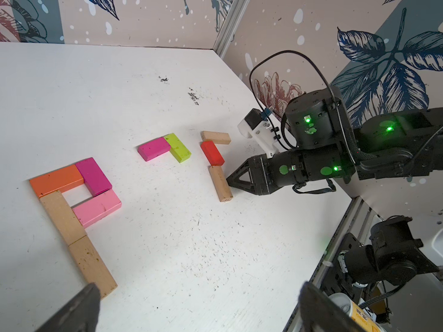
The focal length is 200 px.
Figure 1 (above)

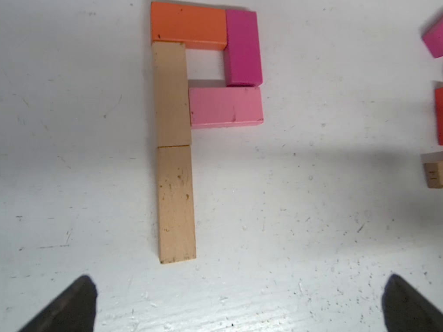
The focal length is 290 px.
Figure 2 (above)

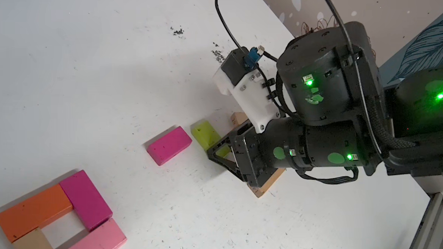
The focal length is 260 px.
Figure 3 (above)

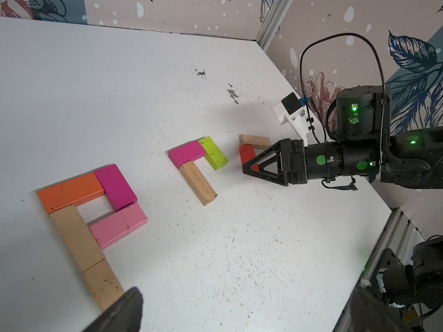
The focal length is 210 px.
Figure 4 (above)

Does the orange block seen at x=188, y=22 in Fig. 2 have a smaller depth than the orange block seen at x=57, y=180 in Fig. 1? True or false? True
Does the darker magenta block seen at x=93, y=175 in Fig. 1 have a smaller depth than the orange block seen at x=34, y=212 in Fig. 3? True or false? False
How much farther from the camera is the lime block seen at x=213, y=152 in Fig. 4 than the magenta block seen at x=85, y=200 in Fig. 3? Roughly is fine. 12 centimetres
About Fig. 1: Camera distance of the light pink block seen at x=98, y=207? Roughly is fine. 29 centimetres
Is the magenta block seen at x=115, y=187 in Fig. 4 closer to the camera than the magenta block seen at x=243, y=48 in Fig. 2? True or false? False
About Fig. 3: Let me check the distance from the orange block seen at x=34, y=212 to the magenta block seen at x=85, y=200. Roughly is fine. 5 centimetres
